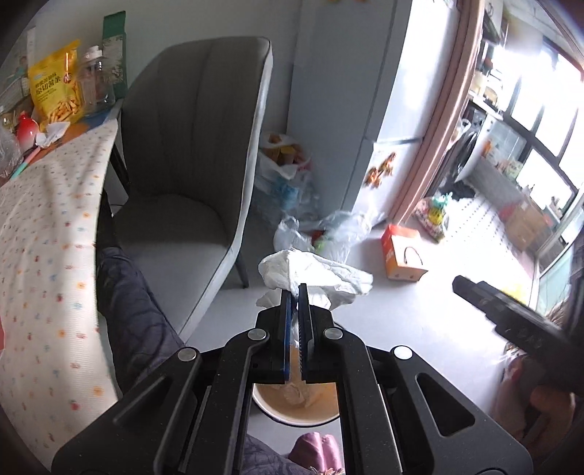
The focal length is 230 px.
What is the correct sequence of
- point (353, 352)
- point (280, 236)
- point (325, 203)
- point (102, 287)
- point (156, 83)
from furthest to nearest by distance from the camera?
point (325, 203) → point (280, 236) → point (156, 83) → point (102, 287) → point (353, 352)

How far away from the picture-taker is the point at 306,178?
0.97 m

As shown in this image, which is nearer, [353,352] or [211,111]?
[353,352]

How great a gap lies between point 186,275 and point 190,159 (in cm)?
31.4

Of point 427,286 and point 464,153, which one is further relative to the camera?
point 464,153

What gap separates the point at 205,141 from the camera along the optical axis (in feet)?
1.63

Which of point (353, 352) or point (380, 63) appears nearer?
point (353, 352)

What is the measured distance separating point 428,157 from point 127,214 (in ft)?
4.11

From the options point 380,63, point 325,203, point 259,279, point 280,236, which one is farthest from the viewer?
point 325,203

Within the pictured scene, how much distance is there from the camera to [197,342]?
28.89 inches

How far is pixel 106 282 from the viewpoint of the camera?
314 millimetres

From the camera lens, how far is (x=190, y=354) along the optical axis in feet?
0.21

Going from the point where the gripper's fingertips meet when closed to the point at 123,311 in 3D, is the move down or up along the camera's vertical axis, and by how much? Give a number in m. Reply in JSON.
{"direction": "down", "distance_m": 0.097}

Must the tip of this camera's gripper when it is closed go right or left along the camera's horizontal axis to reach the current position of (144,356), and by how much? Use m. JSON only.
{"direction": "left", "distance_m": 0.214}

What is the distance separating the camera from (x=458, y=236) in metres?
1.32

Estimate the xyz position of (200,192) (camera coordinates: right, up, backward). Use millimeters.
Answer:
(-256, 119, -591)

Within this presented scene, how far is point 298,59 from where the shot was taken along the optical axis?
76.5cm

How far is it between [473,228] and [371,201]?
124.1 centimetres

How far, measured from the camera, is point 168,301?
0.40m

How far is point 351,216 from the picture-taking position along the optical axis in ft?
2.66

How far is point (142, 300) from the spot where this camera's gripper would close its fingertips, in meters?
0.34

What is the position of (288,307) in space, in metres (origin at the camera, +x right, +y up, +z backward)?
(-0.002, -0.035, -0.104)

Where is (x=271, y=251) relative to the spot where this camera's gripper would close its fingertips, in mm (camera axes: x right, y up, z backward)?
(-94, -49, -924)

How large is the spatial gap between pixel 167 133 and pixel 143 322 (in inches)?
19.30

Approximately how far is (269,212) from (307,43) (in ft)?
2.62

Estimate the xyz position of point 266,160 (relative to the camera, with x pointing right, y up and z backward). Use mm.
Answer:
(-102, 298, -876)

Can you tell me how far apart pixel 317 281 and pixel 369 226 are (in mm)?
689
